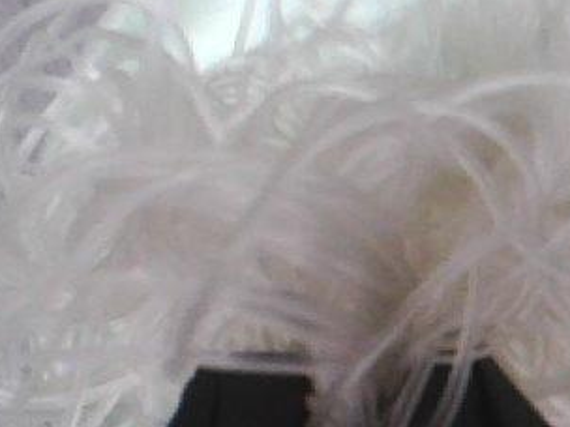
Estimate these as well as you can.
Tell me the distance between the camera and pixel x=458, y=117. Report lengths in centimeters. Just the number. 14.6
Tell me the distance between the camera and pixel x=495, y=294. Report lengths in centimeters. Just the number. 12.8
Tell me the distance between the camera and pixel x=49, y=319. Report lengths in centimeters. Just the number. 18.2
